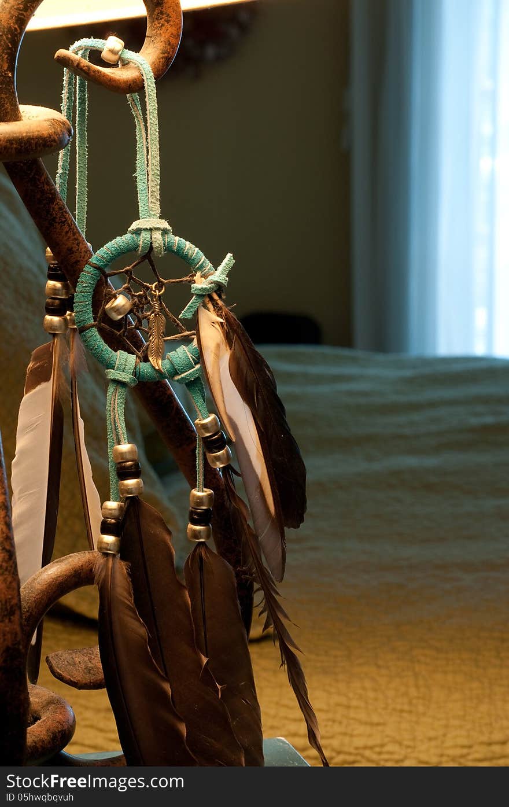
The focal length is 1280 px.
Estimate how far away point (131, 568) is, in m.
0.459
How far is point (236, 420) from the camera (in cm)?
46.4
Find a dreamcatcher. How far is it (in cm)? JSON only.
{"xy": [131, 541], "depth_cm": 45.9}
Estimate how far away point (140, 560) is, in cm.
45.9
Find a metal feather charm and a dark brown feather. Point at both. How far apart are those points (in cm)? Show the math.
Metal feather charm: at (157, 335), depth ≈ 46.5 cm
Dark brown feather: at (32, 381), depth ≈ 50.3 cm
Difference in the image plane ≈ 5.5 cm
Depth difference = 50.3 - 46.5 = 3.8 cm
Distance = sqrt(difference in the image plane^2 + depth difference^2) = sqrt(5.5^2 + 3.8^2) = 6.7 cm
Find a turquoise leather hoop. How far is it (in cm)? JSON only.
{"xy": [85, 314], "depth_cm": 45.9}
